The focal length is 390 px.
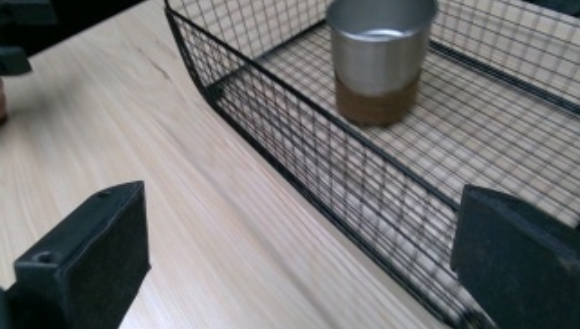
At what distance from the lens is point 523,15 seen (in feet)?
1.345

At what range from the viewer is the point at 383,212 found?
0.944 feet

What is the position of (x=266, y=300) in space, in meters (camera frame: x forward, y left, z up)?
(0.257, 0.016, -0.090)

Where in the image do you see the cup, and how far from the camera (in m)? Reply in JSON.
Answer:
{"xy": [378, 46], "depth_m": 0.271}

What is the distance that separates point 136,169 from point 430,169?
25.0 centimetres

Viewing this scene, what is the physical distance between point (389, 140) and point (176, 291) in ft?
0.668

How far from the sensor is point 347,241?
27.7cm

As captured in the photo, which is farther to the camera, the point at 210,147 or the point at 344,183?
the point at 210,147

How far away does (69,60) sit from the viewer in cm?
49.0

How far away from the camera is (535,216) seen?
80 millimetres

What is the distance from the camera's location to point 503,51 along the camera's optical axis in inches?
14.80

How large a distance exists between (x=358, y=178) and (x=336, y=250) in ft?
0.211

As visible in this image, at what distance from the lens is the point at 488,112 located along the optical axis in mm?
335

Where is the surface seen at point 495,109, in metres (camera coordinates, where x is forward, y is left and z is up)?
(0.337, -0.169, 0.045)

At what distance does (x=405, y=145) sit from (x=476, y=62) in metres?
0.120

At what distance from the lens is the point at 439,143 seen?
12.62 inches

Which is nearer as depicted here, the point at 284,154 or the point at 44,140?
the point at 284,154
